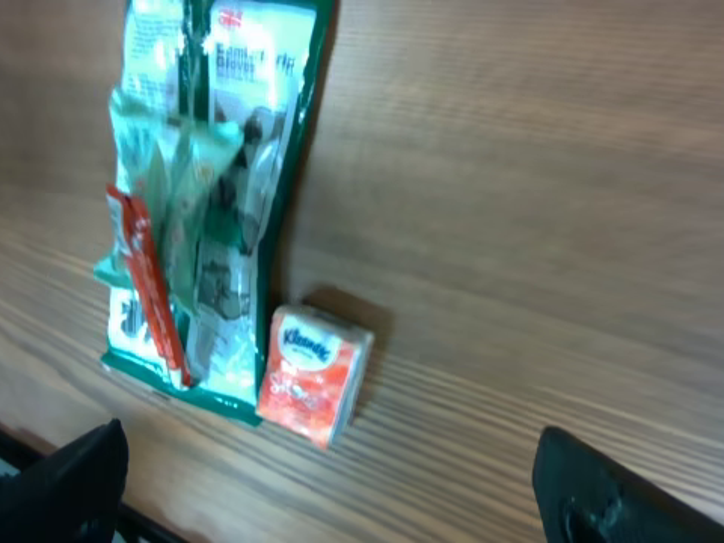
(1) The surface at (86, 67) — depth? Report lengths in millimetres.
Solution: 322 mm
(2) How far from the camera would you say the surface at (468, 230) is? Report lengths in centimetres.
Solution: 24.8 cm
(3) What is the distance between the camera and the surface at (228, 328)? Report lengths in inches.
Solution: 11.8 in
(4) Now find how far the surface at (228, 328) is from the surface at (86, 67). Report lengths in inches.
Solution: 8.1 in
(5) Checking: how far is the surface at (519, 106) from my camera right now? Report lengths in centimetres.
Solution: 22.7 cm
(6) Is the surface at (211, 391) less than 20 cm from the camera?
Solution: no
